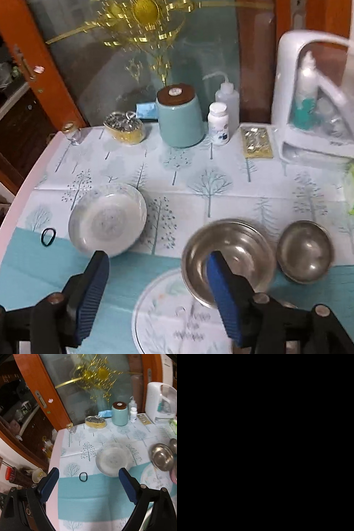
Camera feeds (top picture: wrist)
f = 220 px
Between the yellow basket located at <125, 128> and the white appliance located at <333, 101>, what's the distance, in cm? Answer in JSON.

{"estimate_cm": 49.8}

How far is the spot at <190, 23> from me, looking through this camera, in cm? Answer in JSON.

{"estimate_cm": 42.8}

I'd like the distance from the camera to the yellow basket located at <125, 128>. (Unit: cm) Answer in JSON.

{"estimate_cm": 57.1}

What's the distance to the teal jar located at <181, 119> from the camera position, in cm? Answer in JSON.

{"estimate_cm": 48.7}

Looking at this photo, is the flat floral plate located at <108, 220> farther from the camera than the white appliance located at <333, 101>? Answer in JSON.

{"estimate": true}

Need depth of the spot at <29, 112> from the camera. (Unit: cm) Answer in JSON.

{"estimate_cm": 128.6}

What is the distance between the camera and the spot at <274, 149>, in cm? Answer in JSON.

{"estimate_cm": 50.8}

